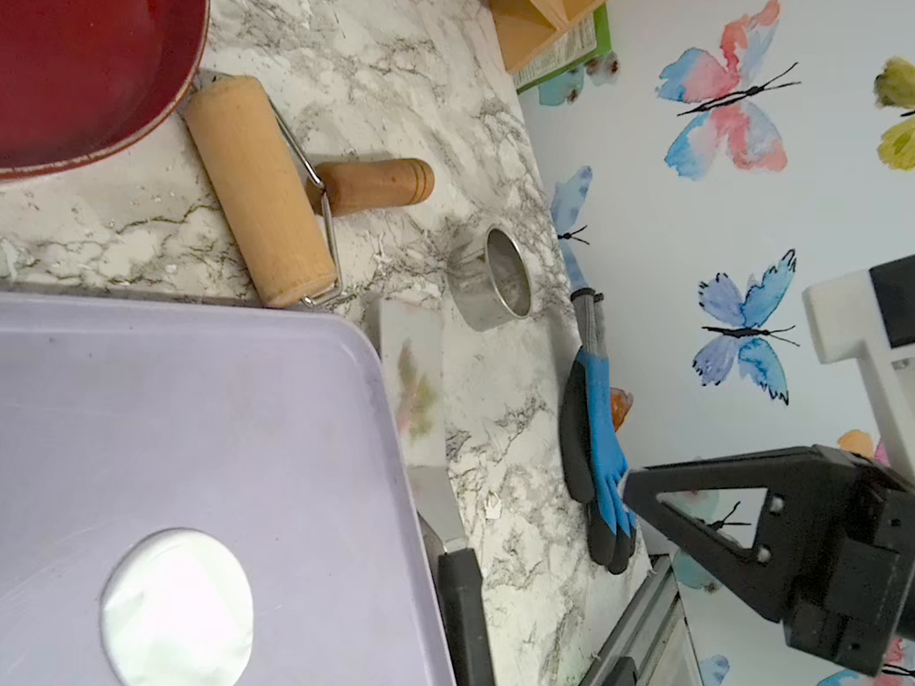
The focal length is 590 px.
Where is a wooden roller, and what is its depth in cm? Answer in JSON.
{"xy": [229, 114], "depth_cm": 26.9}
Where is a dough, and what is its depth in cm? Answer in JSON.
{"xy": [176, 598], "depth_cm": 23.1}
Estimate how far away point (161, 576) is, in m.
0.228
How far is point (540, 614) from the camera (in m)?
0.456
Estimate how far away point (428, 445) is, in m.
0.388
